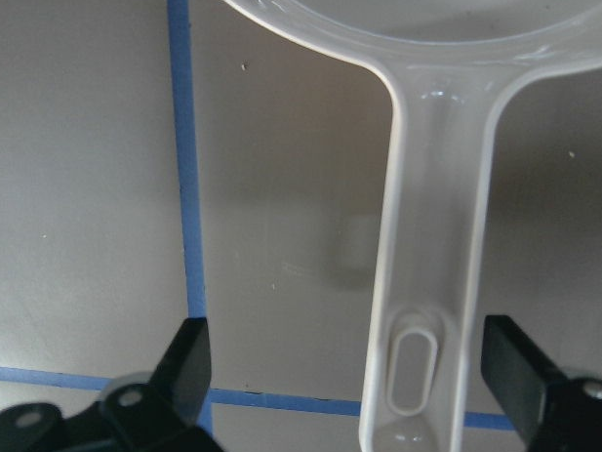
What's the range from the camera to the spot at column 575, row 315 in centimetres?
approximately 22.1 cm
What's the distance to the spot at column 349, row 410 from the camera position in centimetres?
approximately 25.4 cm
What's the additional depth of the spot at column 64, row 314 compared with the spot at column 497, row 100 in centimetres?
approximately 6.6 cm
